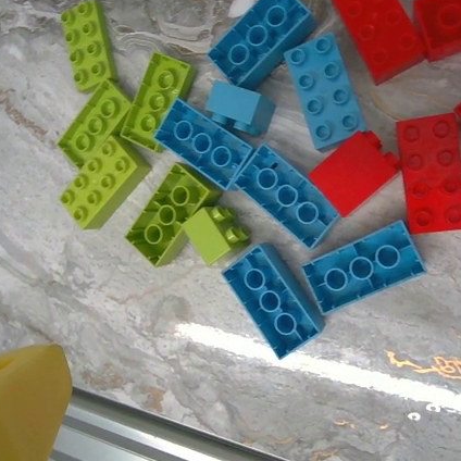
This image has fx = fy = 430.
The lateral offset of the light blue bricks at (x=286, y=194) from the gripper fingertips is 0.8 centimeters right.
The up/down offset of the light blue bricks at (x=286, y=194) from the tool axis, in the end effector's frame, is 3.5 centimeters down.
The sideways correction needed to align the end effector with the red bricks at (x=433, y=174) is 8.7 centimeters right.
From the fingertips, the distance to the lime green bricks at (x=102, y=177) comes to 23.6 centimeters.
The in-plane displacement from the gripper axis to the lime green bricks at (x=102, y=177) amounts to 11.7 centimeters left and 3.8 centimeters down.
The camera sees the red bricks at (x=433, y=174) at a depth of 23.1 centimeters.
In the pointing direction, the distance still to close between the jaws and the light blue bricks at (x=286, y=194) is 16.7 centimeters.
